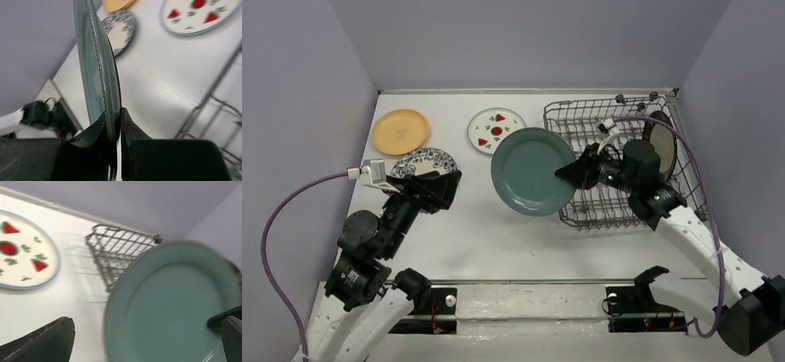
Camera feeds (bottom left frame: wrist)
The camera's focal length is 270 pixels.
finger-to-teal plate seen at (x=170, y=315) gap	8.2 in.
